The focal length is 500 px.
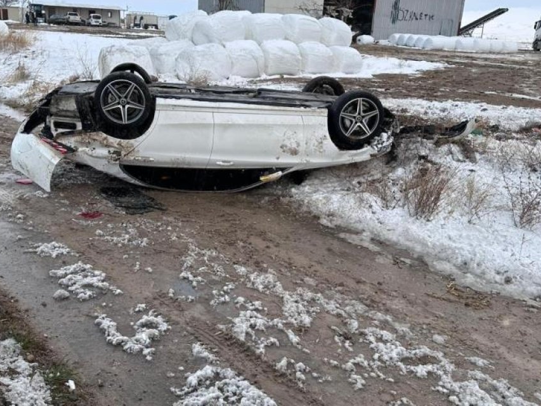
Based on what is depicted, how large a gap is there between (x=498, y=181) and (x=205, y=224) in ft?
10.4

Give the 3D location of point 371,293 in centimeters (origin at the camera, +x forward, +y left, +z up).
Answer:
(384, -75, -68)

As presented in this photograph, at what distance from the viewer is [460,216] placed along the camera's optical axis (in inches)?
197

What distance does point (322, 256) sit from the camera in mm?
4382

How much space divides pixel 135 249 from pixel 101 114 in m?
1.61

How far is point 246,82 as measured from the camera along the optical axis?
43.3ft

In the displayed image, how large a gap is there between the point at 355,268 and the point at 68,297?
2.26 meters

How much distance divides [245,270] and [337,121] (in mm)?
2257

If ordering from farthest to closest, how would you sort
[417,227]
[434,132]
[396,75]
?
[396,75], [434,132], [417,227]

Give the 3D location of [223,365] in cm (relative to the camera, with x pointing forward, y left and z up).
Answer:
(283, 27, -92)

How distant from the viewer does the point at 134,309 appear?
10.8ft

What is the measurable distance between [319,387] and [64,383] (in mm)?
1355

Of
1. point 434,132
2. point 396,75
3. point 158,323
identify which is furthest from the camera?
point 396,75

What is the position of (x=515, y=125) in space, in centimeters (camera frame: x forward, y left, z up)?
(785, -368, 117)

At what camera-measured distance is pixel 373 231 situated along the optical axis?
4.98 m

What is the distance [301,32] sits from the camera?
51.1 feet

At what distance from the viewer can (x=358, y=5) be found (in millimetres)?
38529

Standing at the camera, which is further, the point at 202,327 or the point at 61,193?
the point at 61,193

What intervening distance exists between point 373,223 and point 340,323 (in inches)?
73.2

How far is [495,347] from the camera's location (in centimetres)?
331

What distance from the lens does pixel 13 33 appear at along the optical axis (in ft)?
61.0

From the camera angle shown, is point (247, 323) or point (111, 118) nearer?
point (247, 323)

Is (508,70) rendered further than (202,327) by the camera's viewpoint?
Yes
